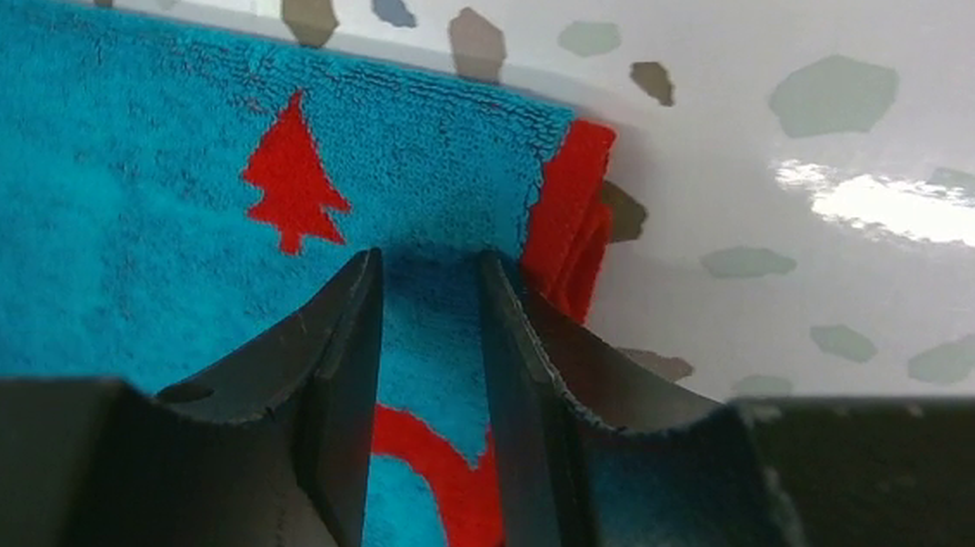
- the towel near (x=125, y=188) fingertip range: 0.086 m.
